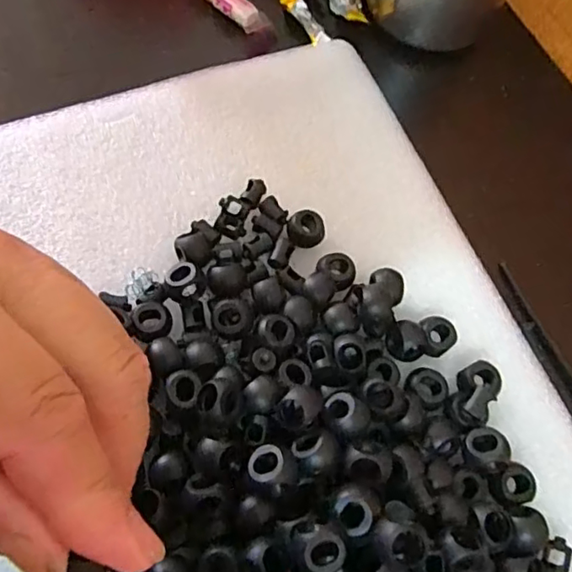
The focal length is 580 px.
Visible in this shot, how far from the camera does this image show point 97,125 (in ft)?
0.940

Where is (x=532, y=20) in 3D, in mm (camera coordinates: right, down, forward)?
(152, -166, 368)

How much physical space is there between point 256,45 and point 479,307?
7.58 inches

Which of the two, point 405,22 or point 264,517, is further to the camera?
point 405,22

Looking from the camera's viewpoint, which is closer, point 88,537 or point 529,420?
point 88,537

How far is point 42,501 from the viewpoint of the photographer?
11.6cm

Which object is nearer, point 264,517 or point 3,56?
point 264,517

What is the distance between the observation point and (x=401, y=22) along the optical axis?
0.341m

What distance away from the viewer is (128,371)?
0.424ft

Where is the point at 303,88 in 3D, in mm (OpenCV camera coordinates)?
(8, -108, 314)

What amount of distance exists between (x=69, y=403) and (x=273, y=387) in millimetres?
119

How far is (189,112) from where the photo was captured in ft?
0.972

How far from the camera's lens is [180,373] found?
0.227 m

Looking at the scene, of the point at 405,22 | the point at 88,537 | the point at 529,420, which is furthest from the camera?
the point at 405,22

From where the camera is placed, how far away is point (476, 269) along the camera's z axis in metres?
0.285

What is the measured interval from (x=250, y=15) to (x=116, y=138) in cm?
11.4

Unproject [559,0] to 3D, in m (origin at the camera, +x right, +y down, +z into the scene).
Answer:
(0.161, -0.170, 0.350)

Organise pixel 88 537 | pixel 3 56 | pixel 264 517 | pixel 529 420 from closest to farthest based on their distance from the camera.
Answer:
pixel 88 537 → pixel 264 517 → pixel 529 420 → pixel 3 56

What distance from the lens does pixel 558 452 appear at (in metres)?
0.259

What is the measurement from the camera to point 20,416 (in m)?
0.109

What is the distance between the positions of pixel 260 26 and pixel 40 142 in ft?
0.480

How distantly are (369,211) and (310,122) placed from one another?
0.058 meters
